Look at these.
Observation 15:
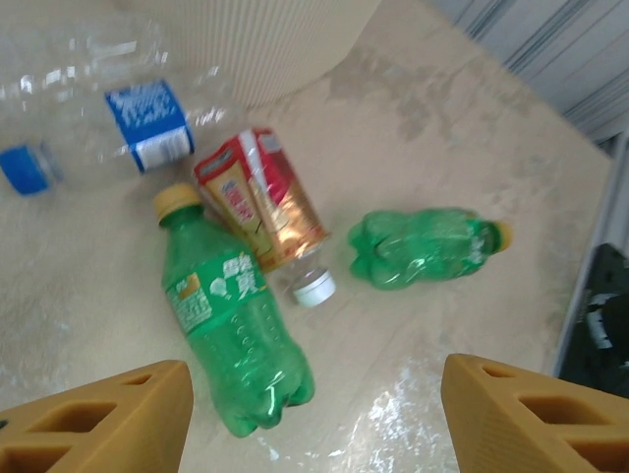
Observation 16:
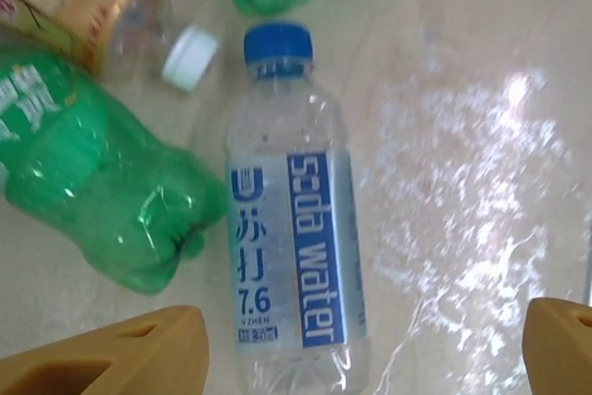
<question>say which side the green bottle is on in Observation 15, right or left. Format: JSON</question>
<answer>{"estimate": "left"}</answer>
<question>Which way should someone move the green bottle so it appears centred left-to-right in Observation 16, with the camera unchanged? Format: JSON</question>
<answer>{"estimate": "right"}</answer>
